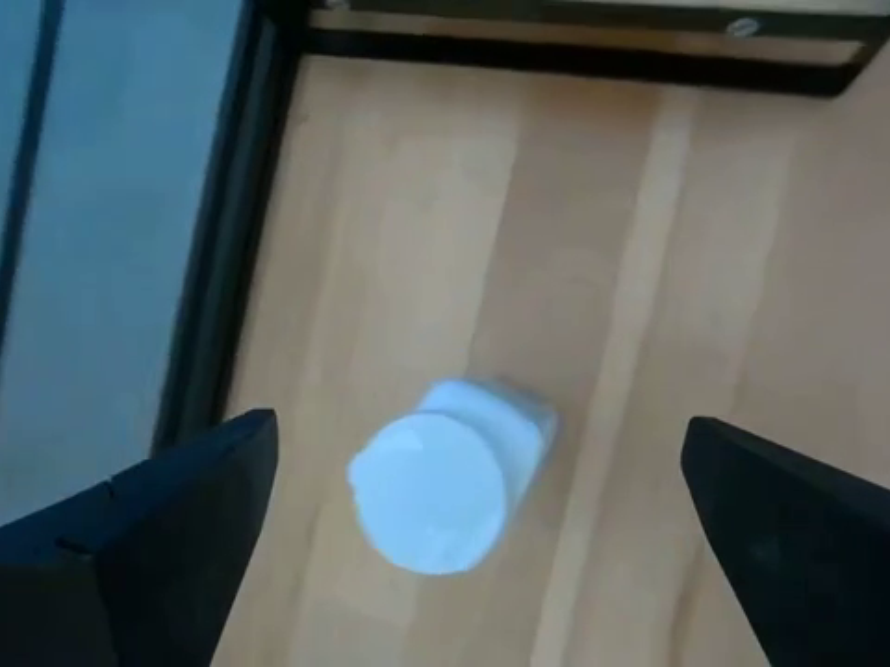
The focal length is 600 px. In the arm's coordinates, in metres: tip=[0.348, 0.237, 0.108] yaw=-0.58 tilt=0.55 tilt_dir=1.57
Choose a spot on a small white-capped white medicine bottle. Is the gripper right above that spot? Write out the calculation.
Small white-capped white medicine bottle: pixel (442, 486)
Going straight down, the gripper lands at: (527, 431)
Offset right in the picture ~ -0.017 m
Offset up in the picture ~ -0.012 m
Picture right, in the arm's axes = (cos(yaw), sin(yaw)) = (cos(-0.58), sin(-0.58)) = (0.836, -0.548)
Picture up, in the arm's axes = (-sin(yaw), cos(yaw)) = (0.548, 0.836)
Move = offset right * picture right + offset up * picture up = -0.017 * (0.836, -0.548) + (-0.012) * (0.548, 0.836) = (-0.021, -0.001) m
Goal = tip + move = (0.348, 0.237) + (-0.021, -0.001) = (0.327, 0.236) m
Length of the move = sqrt((-0.021)**2 + (-0.001)**2) = 0.021 m
Lined up (within 0.02 m)? 0.021 >= 0.02, so no
